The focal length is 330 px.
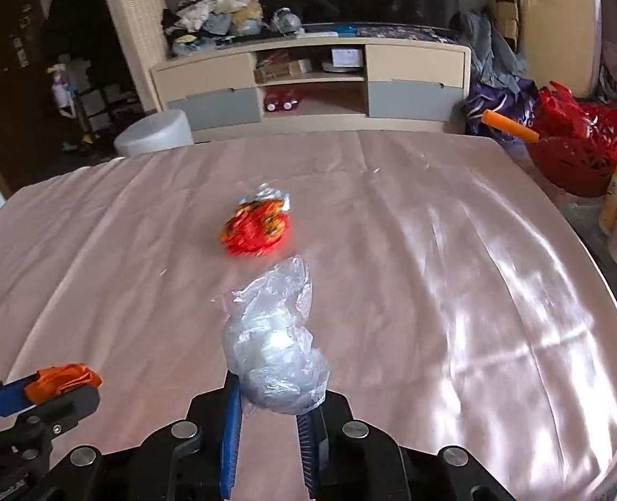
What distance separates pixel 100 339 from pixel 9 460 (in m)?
0.195

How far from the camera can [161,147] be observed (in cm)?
115.5

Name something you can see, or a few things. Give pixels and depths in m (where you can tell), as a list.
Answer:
- red crumpled wrapper (258, 228): 0.307 m
- crumpled clear plastic bag (274, 343)
- bluish scrap (269, 196)

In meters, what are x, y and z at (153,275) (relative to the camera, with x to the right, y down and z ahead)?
(-0.152, 0.023, 0.302)

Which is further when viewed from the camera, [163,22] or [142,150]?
[163,22]

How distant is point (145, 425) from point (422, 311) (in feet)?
0.741

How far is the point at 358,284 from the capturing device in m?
0.276

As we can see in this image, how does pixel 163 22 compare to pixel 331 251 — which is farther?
pixel 163 22

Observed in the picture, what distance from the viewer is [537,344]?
0.703 ft

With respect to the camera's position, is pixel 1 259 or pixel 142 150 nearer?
pixel 1 259

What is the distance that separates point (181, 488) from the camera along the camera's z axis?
54 millimetres

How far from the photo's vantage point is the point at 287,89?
1.519 meters

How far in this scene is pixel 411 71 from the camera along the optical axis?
1267 millimetres

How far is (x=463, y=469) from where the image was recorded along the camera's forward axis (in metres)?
0.055

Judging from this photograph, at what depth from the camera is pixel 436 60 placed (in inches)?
47.70

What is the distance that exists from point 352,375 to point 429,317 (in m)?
0.079

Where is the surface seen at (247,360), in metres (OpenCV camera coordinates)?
(-0.018, 0.033, 0.095)

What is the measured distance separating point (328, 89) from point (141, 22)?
3.271ft
